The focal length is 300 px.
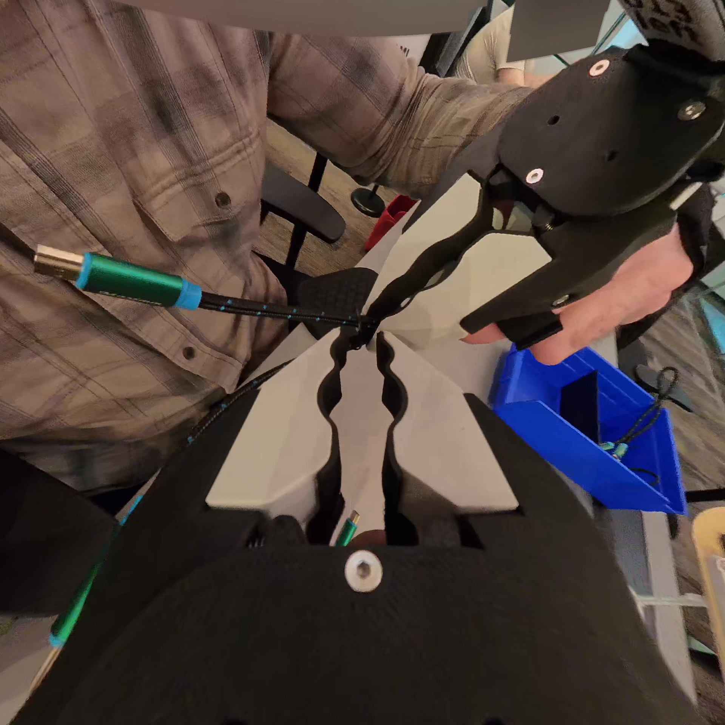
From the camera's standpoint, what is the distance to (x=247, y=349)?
37.3cm

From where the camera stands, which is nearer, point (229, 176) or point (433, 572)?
point (433, 572)

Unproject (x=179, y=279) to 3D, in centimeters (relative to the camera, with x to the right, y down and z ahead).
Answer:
(-6.4, -2.9, 10.6)

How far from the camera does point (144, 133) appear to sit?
20.5 centimetres

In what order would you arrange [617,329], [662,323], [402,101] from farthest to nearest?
[662,323] → [617,329] → [402,101]

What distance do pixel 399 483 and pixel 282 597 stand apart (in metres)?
0.033

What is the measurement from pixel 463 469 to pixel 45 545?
1.093 feet

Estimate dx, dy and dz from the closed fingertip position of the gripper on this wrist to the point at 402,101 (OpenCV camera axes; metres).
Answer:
(0.037, -0.231, 0.134)

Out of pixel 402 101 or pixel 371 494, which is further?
pixel 371 494

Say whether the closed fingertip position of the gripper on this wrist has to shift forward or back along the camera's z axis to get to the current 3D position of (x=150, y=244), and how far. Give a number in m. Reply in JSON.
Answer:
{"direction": "forward", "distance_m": 0.084}

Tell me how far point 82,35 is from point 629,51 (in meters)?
0.259

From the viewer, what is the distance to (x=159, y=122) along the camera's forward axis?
0.208 meters

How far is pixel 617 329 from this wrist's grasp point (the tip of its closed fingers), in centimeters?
139.4

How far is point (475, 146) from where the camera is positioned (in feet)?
0.473

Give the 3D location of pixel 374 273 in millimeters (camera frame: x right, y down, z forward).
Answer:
(22, -161, 551)

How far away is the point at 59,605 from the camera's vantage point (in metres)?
0.226

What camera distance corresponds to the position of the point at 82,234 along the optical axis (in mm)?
194

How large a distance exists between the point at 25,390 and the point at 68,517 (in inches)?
4.44

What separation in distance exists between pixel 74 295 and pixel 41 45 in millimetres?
132

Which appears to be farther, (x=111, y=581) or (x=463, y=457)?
(x=463, y=457)

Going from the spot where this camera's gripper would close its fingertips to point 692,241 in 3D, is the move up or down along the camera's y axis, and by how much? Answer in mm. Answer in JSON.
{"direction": "up", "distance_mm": 33}

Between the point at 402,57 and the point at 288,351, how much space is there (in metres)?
0.335

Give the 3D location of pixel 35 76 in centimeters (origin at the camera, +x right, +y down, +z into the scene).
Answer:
(-16.6, -14.5, 15.4)

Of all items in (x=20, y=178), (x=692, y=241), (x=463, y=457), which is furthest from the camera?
(x=20, y=178)

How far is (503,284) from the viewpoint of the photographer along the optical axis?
0.396ft

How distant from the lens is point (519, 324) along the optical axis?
0.139m

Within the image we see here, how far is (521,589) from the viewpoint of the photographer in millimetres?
48
